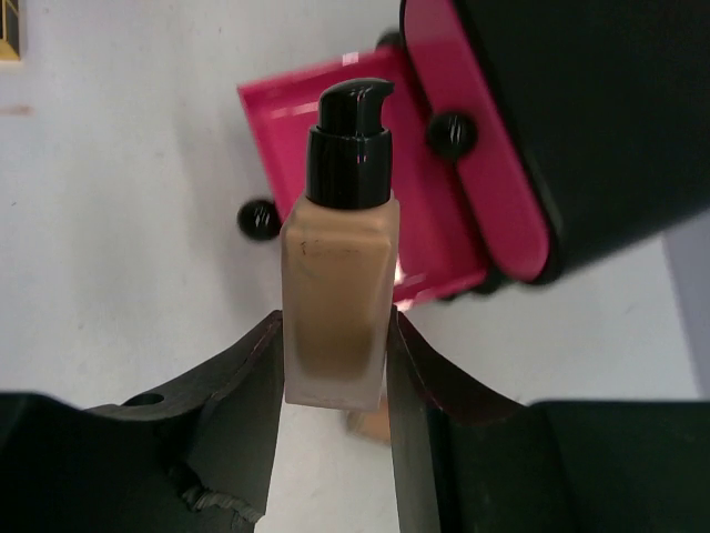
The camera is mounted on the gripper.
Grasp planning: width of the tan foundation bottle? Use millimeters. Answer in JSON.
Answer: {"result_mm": 32}
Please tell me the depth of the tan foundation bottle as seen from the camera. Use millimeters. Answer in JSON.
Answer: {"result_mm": 115}
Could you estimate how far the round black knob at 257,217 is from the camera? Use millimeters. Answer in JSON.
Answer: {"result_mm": 277}
